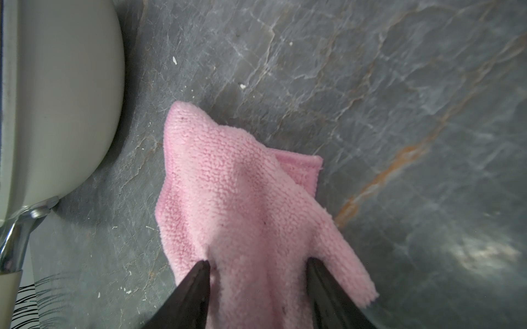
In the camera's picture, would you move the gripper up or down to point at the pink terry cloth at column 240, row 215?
Up.
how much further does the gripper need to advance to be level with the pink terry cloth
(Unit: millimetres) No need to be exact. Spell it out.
Eleven millimetres.
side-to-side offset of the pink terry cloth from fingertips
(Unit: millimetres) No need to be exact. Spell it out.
Left: ten millimetres.
